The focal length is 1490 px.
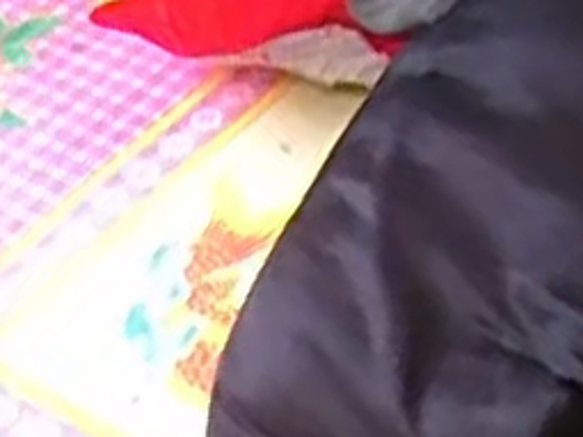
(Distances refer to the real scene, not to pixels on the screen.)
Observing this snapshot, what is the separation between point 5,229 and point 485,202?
39.7 cm

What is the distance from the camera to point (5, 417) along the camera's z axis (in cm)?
83.5

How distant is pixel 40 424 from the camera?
829 millimetres

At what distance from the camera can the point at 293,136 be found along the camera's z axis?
3.111 feet

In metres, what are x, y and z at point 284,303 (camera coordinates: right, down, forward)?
(-0.003, 0.037, 0.667)

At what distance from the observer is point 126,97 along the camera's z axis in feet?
3.360

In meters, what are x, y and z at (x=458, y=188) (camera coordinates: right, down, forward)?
(0.072, -0.013, 0.643)

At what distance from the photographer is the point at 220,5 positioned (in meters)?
0.928

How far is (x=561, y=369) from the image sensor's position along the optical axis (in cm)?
57.7

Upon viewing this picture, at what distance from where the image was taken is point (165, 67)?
1025 mm

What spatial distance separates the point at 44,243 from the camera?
0.923 meters

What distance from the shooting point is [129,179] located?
3.123ft

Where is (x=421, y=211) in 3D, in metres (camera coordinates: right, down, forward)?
(0.056, -0.003, 0.642)

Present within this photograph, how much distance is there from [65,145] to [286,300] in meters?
0.368

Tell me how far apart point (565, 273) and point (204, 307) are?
12.14 inches
